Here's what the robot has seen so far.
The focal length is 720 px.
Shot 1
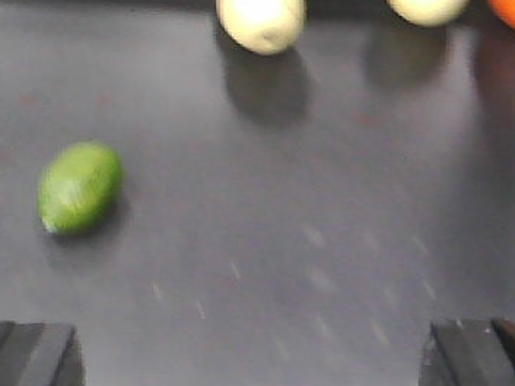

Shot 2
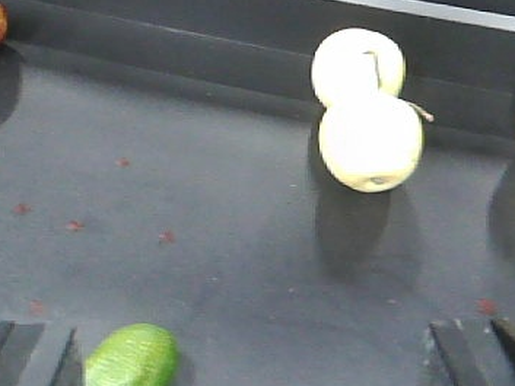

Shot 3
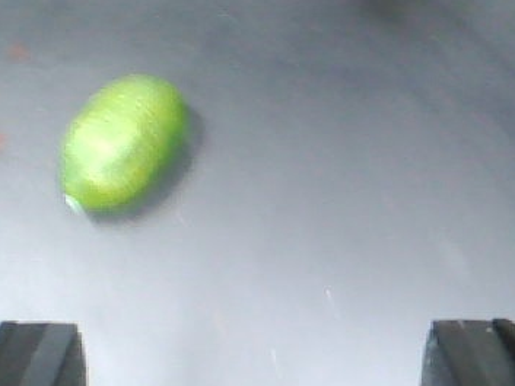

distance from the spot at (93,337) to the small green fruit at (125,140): 0.105 m.
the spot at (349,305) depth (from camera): 0.387 m.
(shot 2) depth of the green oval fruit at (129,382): 0.440 m.
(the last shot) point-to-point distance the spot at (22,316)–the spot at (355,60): 0.242 m.
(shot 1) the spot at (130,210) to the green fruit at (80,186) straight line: 0.055 m.
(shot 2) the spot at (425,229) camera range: 0.591 m.
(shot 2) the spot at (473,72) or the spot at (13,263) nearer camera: The spot at (13,263).
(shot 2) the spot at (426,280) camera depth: 0.556 m.
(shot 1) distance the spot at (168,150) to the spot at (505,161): 0.297 m.
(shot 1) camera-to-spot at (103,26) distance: 0.773 m.
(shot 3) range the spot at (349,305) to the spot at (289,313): 0.032 m.
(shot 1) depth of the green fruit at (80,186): 0.548 m.
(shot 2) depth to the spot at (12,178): 0.614 m.
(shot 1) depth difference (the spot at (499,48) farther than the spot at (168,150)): 0.110 m.
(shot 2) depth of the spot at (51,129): 0.659 m.
